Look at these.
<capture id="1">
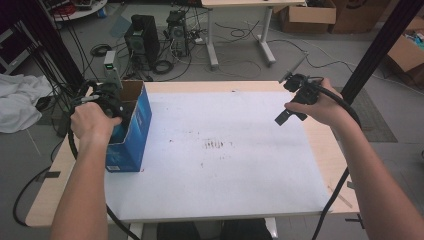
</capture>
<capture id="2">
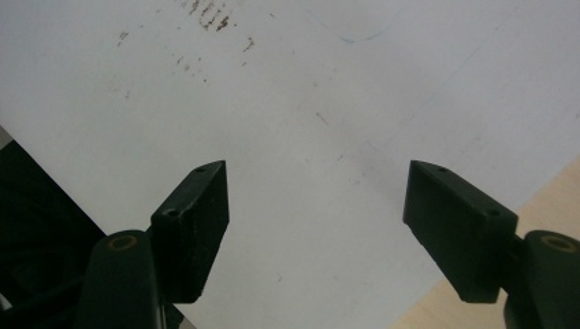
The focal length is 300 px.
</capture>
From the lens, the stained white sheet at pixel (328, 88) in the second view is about 11 in away.
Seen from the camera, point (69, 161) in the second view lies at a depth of 12 in.
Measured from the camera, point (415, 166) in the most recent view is 4 in away.
